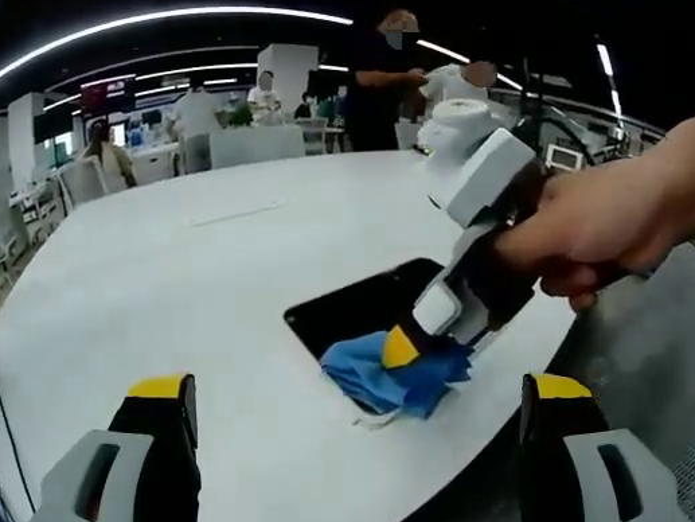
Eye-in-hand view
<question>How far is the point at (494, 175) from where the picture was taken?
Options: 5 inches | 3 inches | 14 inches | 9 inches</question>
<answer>5 inches</answer>
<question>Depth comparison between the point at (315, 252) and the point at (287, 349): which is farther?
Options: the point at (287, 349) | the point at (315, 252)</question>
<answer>the point at (315, 252)</answer>
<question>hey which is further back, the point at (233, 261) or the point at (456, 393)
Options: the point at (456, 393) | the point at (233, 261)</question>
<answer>the point at (233, 261)</answer>
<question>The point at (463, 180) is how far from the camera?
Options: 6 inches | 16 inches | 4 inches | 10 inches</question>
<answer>6 inches</answer>
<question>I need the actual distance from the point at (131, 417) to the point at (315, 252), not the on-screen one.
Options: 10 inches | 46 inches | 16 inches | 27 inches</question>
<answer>16 inches</answer>
